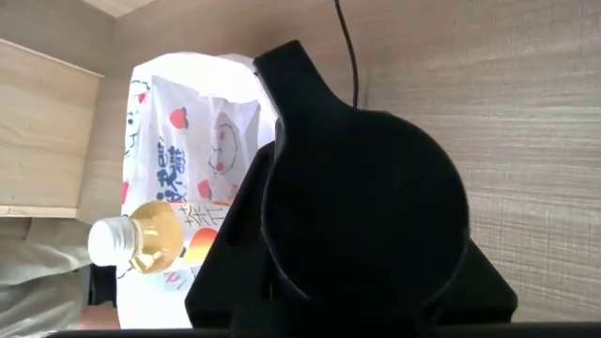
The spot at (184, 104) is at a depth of 0.422 meters.
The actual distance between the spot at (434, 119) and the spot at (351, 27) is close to 0.162 meters.
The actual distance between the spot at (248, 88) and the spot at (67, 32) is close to 0.541 meters.
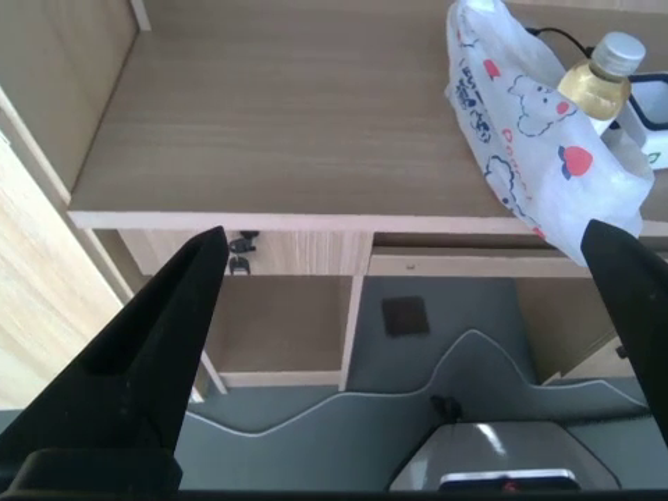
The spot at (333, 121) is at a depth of 0.569 meters.
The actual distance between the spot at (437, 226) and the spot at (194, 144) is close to 0.292 meters.
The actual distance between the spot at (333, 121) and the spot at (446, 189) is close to 0.167 meters.
